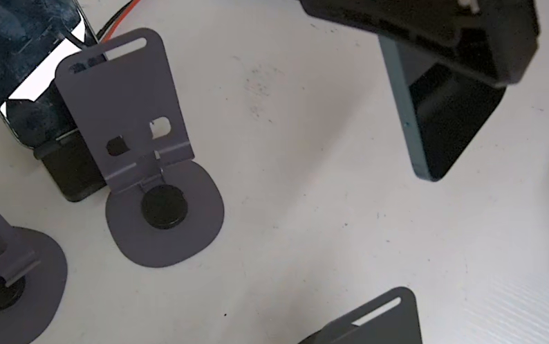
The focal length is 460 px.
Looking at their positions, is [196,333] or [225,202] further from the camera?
[225,202]

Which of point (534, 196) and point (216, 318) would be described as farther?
point (534, 196)

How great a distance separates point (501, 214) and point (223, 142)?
222 mm

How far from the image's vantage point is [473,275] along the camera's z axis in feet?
1.07

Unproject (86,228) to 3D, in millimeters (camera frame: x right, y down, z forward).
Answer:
(-134, 40, 333)

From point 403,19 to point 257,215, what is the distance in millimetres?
220

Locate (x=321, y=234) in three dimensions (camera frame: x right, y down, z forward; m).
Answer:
(0.035, 0.044, 0.337)

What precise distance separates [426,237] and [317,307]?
98mm

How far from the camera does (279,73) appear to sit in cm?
41.2

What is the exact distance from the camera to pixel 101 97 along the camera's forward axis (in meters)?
0.26

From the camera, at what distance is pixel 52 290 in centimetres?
30.9

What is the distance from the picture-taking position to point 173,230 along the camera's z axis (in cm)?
33.4

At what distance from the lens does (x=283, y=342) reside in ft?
0.97

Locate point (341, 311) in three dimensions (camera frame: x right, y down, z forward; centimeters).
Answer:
(4.7, 9.1, 30.9)

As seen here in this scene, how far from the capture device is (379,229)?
341 millimetres

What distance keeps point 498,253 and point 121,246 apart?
0.902 ft

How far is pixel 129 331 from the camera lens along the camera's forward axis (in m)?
0.30

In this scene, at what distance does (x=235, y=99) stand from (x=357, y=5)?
251 millimetres

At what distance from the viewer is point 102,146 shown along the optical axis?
28.0 centimetres

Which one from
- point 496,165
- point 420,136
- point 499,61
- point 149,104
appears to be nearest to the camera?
point 499,61

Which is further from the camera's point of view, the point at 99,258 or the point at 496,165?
the point at 496,165

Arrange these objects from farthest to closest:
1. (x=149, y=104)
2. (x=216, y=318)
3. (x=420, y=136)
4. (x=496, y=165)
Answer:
(x=496, y=165) → (x=216, y=318) → (x=149, y=104) → (x=420, y=136)

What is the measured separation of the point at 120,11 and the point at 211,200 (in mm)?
196
